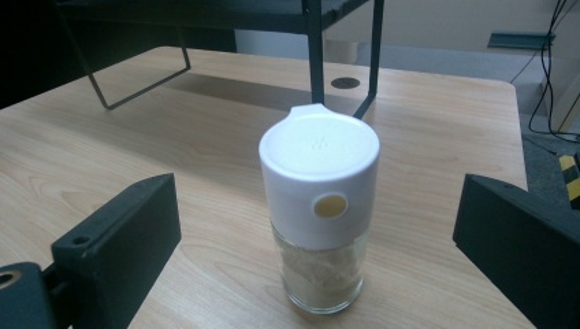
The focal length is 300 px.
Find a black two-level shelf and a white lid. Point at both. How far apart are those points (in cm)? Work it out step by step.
Black two-level shelf: at (315, 41), depth: about 27.0 cm
White lid: at (319, 211), depth: about 15.3 cm
Difference in the image plane: about 13.7 cm
Depth difference = 27.0 - 15.3 = 11.7 cm
Distance = sqrt(difference in the image plane^2 + depth difference^2) = sqrt(13.7^2 + 11.7^2) = 18.0 cm
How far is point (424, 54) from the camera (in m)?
1.614
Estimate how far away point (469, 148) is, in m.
0.379
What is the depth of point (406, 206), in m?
0.312
